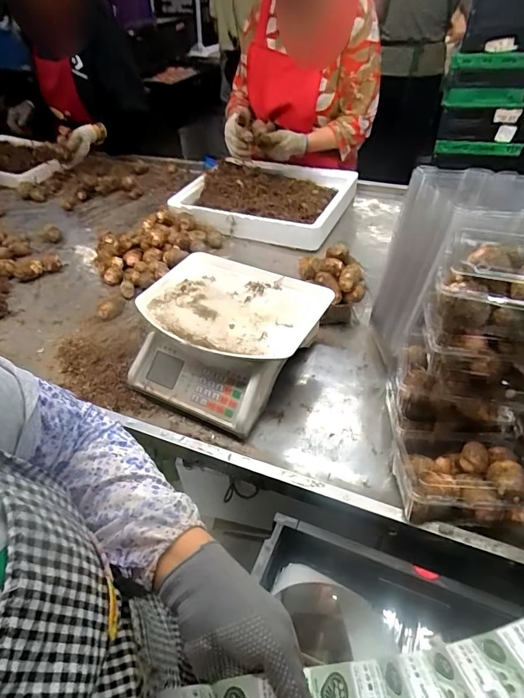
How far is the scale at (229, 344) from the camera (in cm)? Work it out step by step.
Endpoints: (138, 296), (285, 365)
Actual size: about 28.7 cm
Size in the image = sqrt((285 - 138)^2 + (365 - 296)^2) = 162 px
Focal length: about 410 px
Distance from the camera = focal length * actual size / size in the image = 410 * 28.7 / 162 = 72.6 cm
